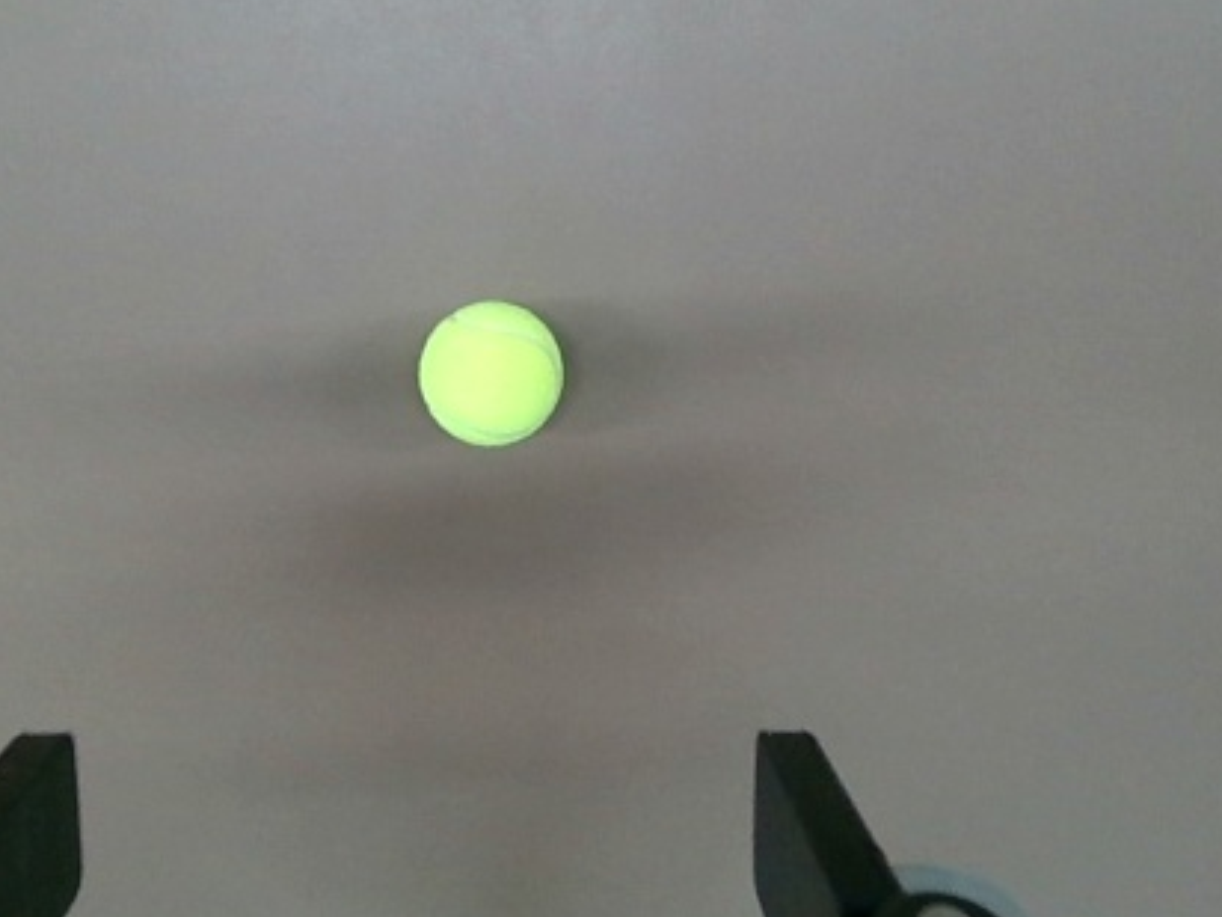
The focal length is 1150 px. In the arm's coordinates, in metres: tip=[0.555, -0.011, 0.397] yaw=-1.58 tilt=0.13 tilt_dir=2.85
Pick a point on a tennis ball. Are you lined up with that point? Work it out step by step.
Tennis ball: at (493, 360)
Going straight down, the gripper lands at: (500, 275)
Offset right in the image ≈ -0.001 m
Offset up in the image ≈ -0.022 m
Image right, in the arm's axes = (cos(yaw), sin(yaw)) = (cos(-1.58), sin(-1.58)) = (-0.009, -1.000)
Image up, in the arm's axes = (-sin(yaw), cos(yaw)) = (1.000, -0.009)
Move = offset right · image right + offset up · image up = -0.001 · (-0.009, -1.000) + (-0.022) · (1.000, -0.009) = (-0.022, 0.001) m
New position = tip + move = (0.555, -0.011) + (-0.022, 0.001) = (0.533, -0.010) m
Length of the move = √((-0.022)² + 0.001²) = 0.022 m
Lined up (within 0.02 m)? 0.022 ≥ 0.02, so no
